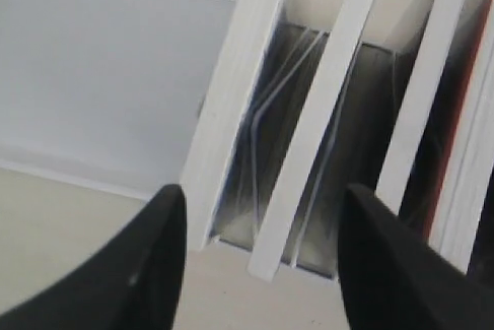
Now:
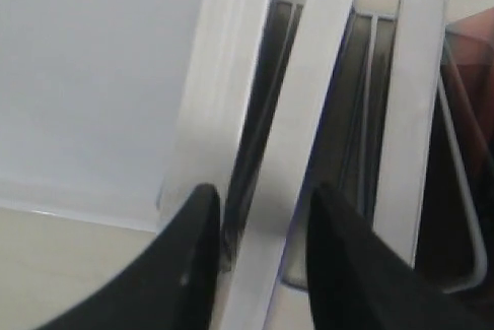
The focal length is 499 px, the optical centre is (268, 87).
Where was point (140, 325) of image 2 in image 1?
on the gripper
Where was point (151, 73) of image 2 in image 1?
[177, 73]
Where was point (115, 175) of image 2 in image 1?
[136, 155]
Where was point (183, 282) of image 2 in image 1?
on the gripper
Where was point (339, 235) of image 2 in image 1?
on the gripper
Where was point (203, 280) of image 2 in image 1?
on the gripper
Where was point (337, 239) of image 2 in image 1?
on the gripper
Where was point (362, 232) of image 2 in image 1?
on the gripper
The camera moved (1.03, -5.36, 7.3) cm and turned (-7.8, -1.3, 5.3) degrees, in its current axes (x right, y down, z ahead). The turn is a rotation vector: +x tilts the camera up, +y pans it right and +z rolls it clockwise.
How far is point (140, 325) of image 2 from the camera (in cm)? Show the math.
Same point in image 1: it moves with the camera, so can't triangulate
Estimated depth ~ 6.4 cm
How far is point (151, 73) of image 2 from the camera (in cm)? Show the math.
Same point in image 1: (177, 73)
Lens distortion: small
Corrected for the turn = (177, 73) rotated by (7.8, 1.3, -5.3) degrees = (184, 13)
Shift in y = 13 - 73 = -60 px
Pixels from centre = 13 - 87 = -74 px
Depth = (focal length * move down - pixels from centre * move ahead) / shift = (499 * (-5.36) - (-74) * 7.3) / (-60) = (-2674.64 - (-540.2)) / (-60) = -2134.44 / (-60) = 35.6 cm
